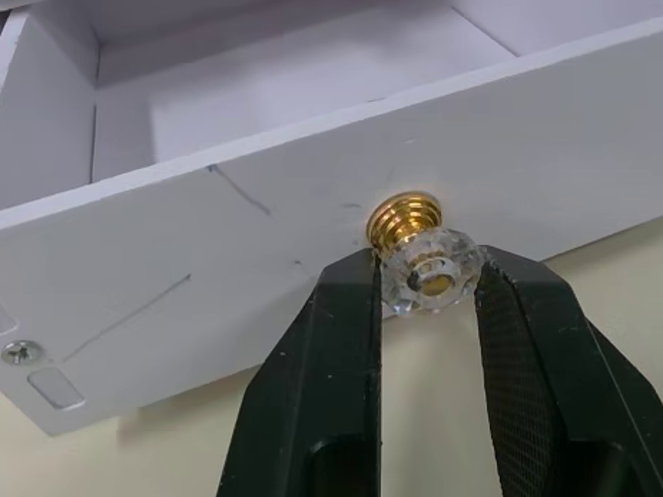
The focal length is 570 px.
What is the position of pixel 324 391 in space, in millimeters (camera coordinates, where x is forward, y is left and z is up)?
(63, 1, -16)

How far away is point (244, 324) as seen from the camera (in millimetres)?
105

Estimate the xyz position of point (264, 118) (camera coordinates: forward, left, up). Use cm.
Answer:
(17.0, 2.0, 3.9)

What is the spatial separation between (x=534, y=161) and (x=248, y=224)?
0.167ft

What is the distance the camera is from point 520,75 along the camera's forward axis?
0.278ft

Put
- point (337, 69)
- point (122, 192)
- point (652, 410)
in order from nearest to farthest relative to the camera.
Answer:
1. point (652, 410)
2. point (122, 192)
3. point (337, 69)

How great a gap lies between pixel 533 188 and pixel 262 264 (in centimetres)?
5.1

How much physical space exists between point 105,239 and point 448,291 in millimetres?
54

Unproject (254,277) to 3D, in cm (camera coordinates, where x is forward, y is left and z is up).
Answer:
(9.8, 1.3, -0.5)

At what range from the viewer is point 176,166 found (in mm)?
84

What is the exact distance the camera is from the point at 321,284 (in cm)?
8.5

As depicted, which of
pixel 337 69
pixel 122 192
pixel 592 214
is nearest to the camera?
pixel 122 192

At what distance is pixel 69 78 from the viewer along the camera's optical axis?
16.7cm

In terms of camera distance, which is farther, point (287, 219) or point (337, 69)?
point (337, 69)

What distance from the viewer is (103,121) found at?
17.9cm

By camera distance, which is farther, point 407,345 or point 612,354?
point 407,345

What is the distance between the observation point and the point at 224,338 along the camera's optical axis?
0.347 ft

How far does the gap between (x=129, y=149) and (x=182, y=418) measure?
3.17 inches

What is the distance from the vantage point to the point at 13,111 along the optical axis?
119 millimetres

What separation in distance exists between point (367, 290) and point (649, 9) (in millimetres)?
83

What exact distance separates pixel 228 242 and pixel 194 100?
0.340 feet

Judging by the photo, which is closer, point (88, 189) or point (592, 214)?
point (88, 189)

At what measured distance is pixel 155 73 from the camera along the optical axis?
196 mm
